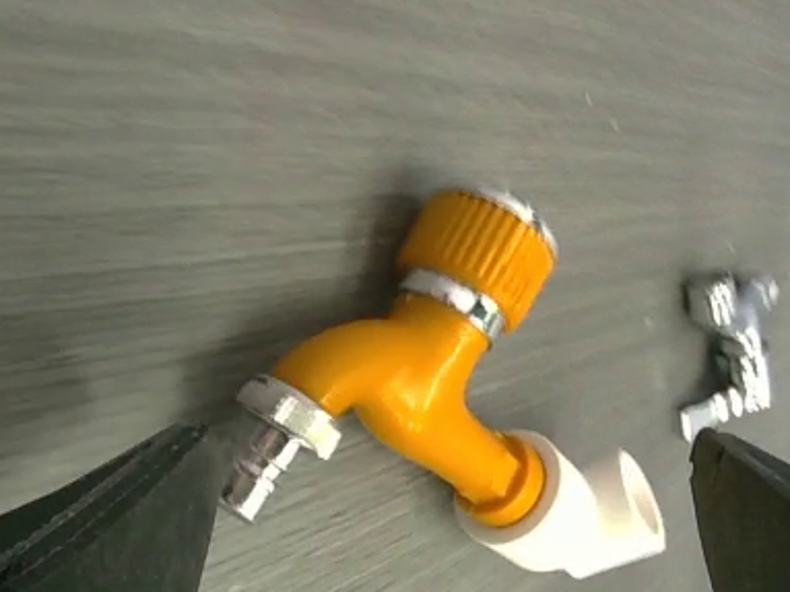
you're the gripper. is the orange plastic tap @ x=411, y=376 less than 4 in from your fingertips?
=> Yep
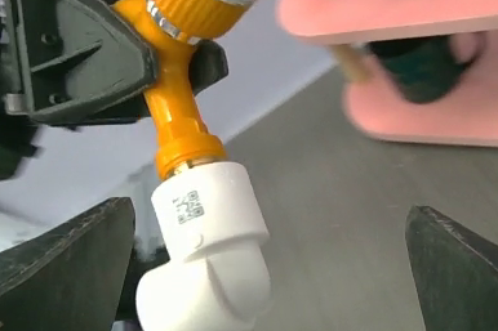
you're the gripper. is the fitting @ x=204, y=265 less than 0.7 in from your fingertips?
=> Nope
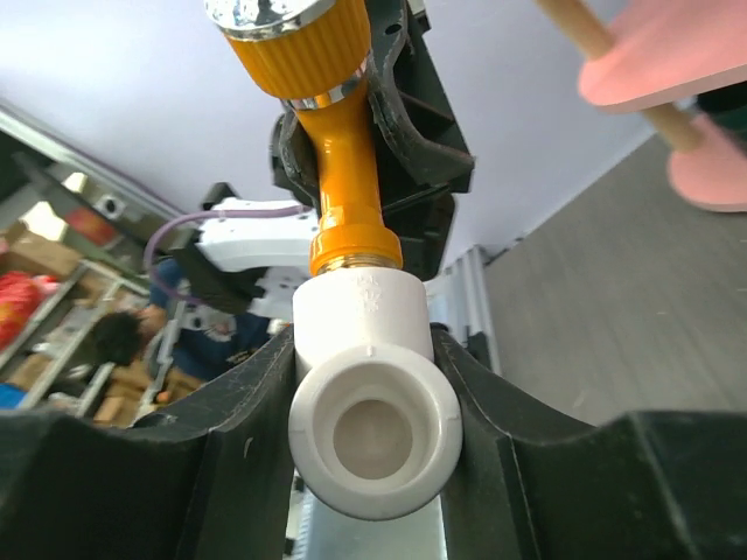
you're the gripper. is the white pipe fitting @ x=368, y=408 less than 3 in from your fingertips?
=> Yep
